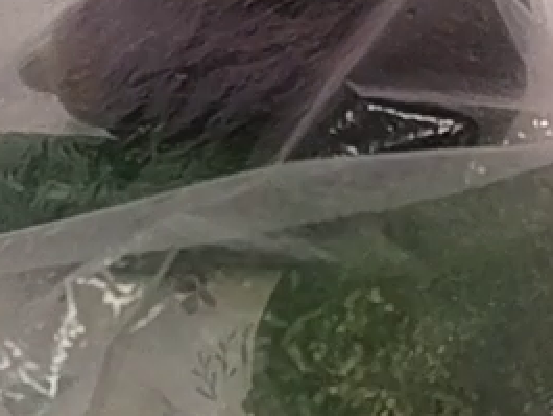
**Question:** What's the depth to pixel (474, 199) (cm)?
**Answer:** 17.7

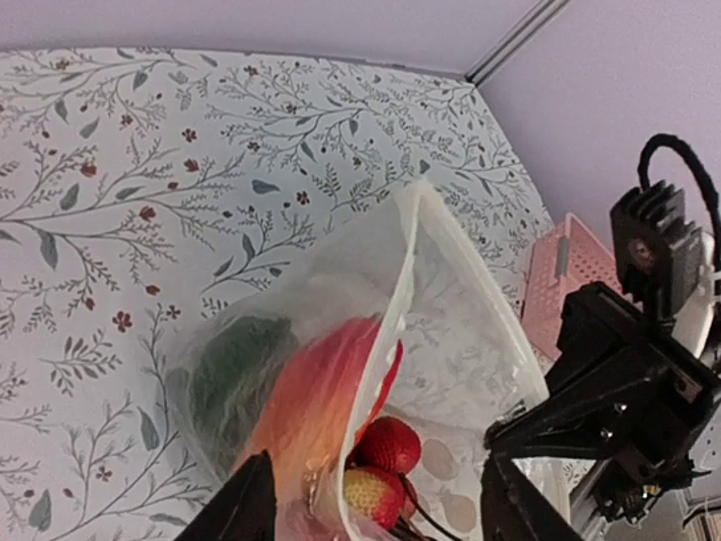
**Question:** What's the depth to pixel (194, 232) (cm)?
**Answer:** 40.3

